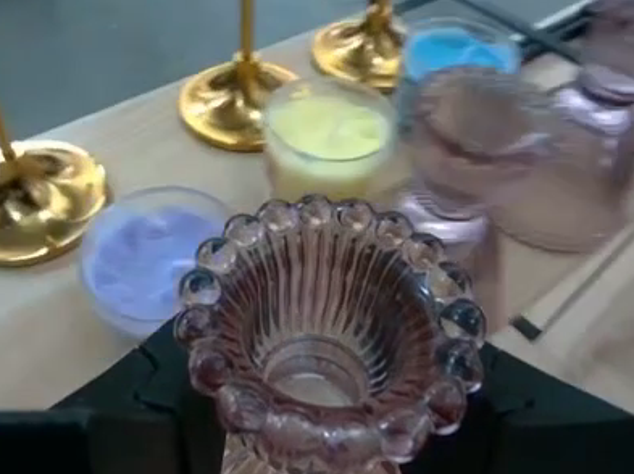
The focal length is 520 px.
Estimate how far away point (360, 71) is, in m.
0.286
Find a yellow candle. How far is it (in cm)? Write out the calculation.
Position in the image: (331, 128)
Edges: (266, 140), (391, 140)
Span in the image = 391 - 266 = 125 px
True span ≈ 4.9 cm
Distance = focal length * true span / span in the image = 520 * 4.9 / 125 = 20.4 cm
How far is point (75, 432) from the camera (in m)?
0.035
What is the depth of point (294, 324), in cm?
9.1
